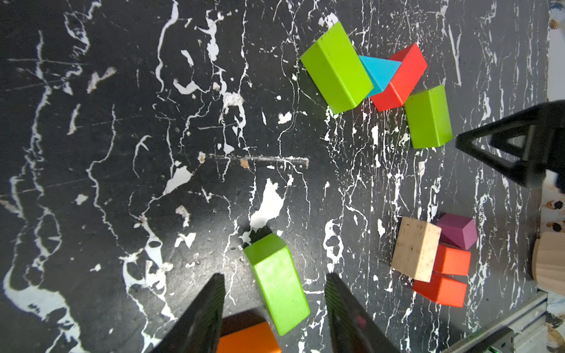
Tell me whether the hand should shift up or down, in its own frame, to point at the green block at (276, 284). Move down.
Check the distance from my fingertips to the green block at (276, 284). About 0.05 meters from the green block at (276, 284).
